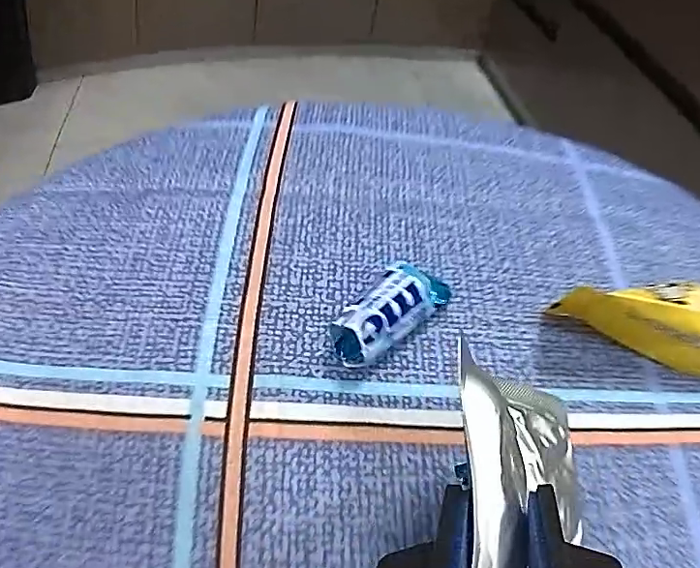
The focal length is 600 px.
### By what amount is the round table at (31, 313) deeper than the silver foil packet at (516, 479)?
8.7 cm

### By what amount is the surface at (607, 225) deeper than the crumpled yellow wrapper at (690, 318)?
7.9 cm

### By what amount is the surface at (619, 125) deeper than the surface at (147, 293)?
75.5 cm

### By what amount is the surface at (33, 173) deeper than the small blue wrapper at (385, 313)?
95.1 cm

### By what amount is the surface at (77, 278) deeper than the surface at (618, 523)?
5.5 cm

